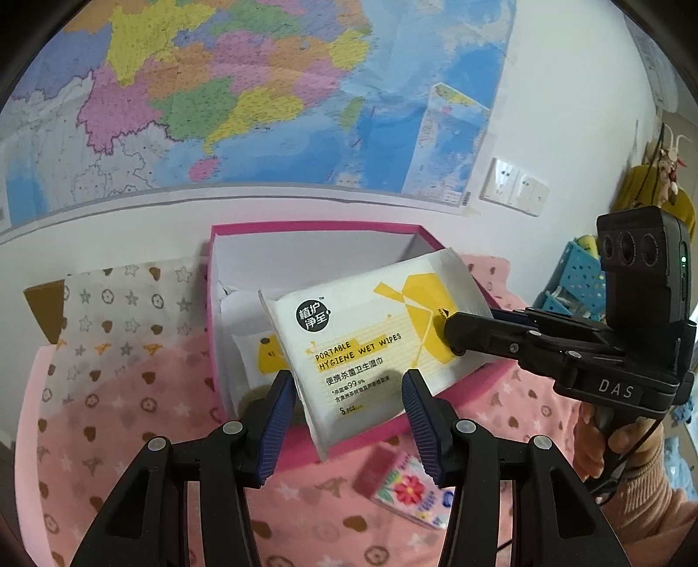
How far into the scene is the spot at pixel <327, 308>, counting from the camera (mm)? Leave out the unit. 126
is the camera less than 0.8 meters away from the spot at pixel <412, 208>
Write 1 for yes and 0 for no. 1
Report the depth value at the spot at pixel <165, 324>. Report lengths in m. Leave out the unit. 0.288
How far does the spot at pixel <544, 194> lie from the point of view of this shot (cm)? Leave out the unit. 47.8
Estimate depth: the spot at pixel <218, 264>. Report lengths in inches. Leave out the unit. 11.8
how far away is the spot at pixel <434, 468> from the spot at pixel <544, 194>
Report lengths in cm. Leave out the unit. 67.9
